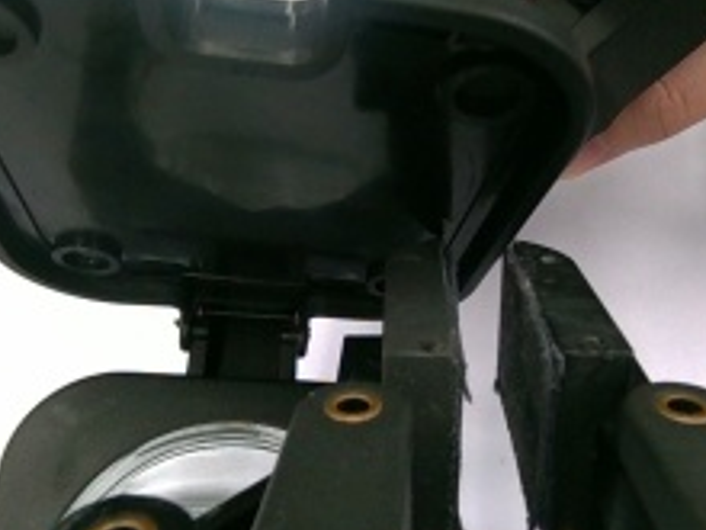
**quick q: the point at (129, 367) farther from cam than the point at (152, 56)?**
Yes

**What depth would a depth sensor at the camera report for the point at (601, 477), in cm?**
7.5cm

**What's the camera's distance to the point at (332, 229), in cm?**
10.3cm

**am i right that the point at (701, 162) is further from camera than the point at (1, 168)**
Yes

